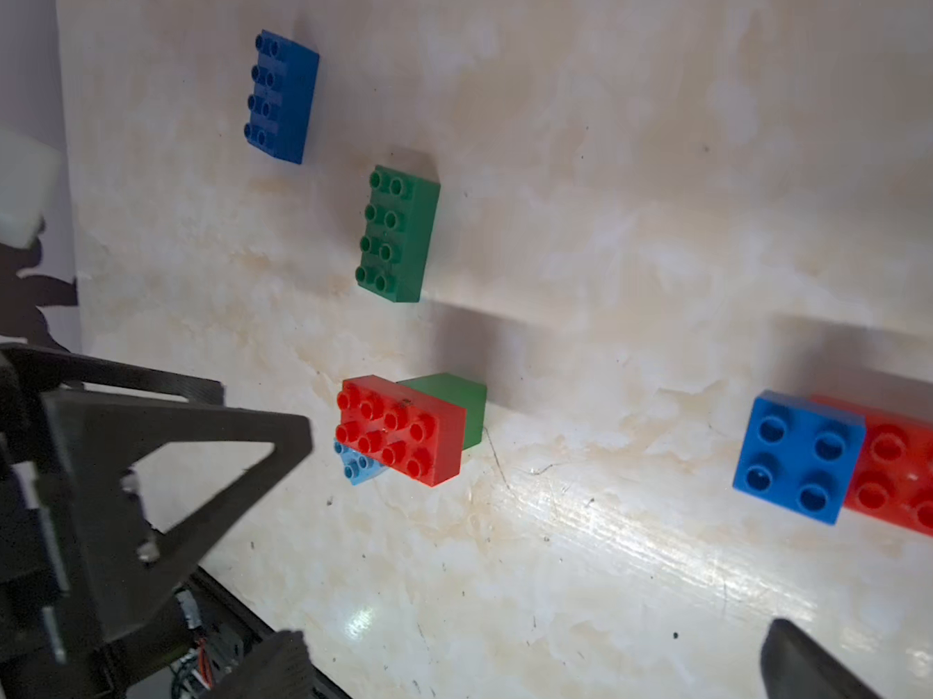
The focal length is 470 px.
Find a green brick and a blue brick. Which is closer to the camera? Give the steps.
Green brick: pixel (404, 199), depth ≈ 24.7 cm
Blue brick: pixel (802, 439), depth ≈ 15.1 cm
Comparison: 15.1 < 24.7
Answer: blue brick
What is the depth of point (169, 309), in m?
0.427
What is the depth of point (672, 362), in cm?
20.7
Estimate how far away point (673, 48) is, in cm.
19.1
